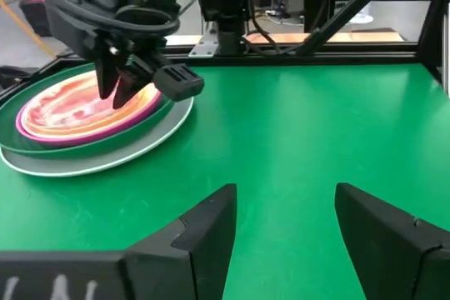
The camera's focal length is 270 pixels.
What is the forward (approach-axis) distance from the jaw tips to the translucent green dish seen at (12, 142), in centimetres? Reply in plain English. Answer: In the gripper's forward direction, the gap from the tips to the translucent green dish seen at (12, 142) measures 21.5 centimetres.
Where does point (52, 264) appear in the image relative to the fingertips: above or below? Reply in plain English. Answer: Point (52, 264) appears below the fingertips in the image.
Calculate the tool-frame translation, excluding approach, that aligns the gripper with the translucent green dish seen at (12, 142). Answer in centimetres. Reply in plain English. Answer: To center the translucent green dish seen at (12, 142) on the tool axis, the gripper moves 31.4 centimetres to the left and 4.4 centimetres down.
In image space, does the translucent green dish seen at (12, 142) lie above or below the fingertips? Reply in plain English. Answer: In the picture, the translucent green dish seen at (12, 142) is above the fingertips.
